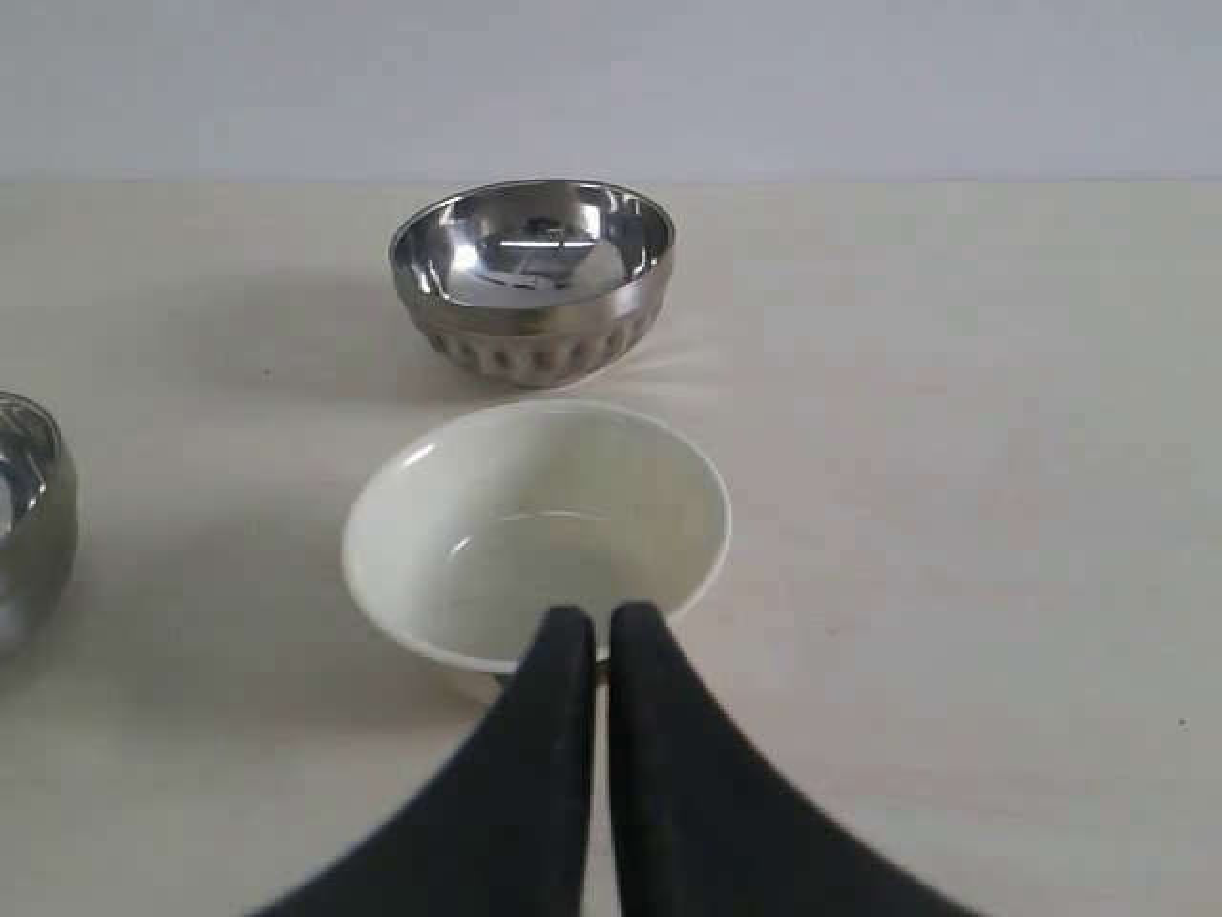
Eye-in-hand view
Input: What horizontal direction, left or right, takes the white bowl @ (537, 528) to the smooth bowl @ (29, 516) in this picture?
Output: left
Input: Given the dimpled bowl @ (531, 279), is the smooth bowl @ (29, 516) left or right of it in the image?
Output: left
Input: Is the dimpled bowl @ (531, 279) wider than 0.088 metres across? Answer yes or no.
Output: Yes.
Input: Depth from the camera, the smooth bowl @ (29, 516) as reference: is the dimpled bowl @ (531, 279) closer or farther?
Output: farther
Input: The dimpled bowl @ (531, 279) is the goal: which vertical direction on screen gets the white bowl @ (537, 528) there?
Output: up
